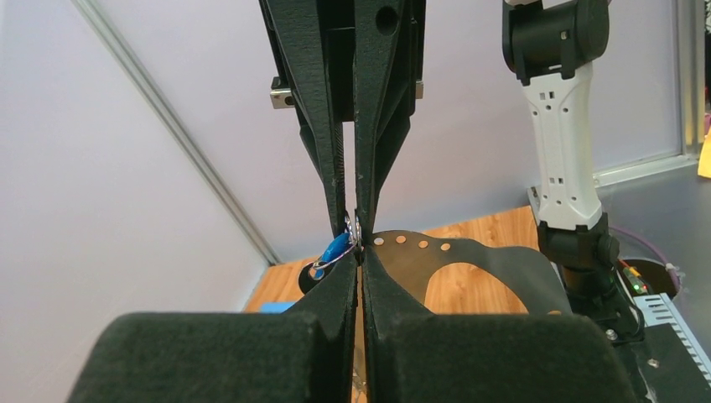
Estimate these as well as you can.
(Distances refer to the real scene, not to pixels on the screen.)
| d(the point at (65, 252), the point at (151, 152)) | 288 mm. |
| the point at (148, 30) range from camera | 786 mm. |
| lens-to-point at (650, 71) distance | 634 mm. |
| the point at (476, 102) distance to camera | 725 mm. |
